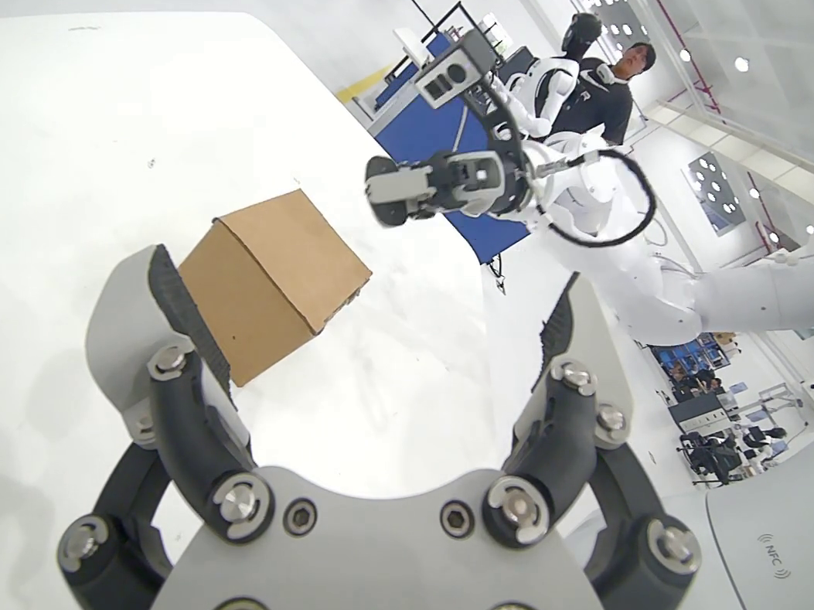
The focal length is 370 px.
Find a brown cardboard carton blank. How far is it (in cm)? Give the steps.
Position in the image: (270, 272)
Endpoints: (226, 216), (310, 338)
Span in the image = sqrt((310 - 226)^2 + (338 - 216)^2) = 148 px
Physical span ≈ 7.9 cm
Distance = focal length * physical span / span in the image = 370 * 7.9 / 148 = 19.8 cm
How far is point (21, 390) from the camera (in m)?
0.15
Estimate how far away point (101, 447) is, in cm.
16.5
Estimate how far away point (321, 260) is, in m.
0.23
